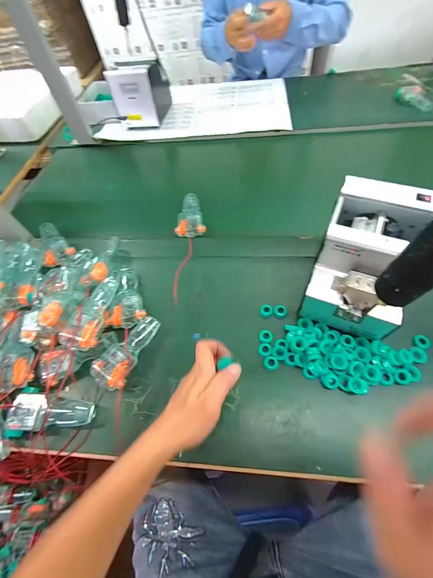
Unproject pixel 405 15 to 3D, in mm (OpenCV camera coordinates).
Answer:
(950, -1372, 1326)

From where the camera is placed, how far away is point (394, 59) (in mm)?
1435

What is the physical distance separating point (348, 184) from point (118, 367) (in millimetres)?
433

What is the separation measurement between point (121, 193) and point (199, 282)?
28.79 inches

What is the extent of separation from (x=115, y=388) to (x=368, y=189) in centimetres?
45.8

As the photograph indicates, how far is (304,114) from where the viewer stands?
3.432 ft

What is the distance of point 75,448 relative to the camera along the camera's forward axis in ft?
1.223

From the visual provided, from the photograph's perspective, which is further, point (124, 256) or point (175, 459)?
point (124, 256)

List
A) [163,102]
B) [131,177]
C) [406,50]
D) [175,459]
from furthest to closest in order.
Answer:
[406,50] > [131,177] > [163,102] > [175,459]

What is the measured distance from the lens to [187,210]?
1.926 ft

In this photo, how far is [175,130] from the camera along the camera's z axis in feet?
2.773

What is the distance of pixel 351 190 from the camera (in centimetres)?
37.1

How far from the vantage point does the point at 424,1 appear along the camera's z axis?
1243mm

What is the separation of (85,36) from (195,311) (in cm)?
180.9

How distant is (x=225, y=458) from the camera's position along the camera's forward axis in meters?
0.352

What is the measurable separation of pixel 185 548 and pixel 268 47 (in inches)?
59.17

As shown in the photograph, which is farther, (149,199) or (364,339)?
(149,199)

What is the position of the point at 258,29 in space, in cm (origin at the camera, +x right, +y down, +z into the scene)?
(12.4, -76.0, 77.2)

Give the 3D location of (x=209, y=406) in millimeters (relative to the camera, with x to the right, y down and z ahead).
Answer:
(-7, 126, 283)

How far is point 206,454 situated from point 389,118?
3.802ft

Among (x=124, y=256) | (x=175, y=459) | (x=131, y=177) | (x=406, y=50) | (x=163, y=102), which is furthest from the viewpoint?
(x=406, y=50)

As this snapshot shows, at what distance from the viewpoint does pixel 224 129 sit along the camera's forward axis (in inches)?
33.22

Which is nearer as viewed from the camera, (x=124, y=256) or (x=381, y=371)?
(x=381, y=371)
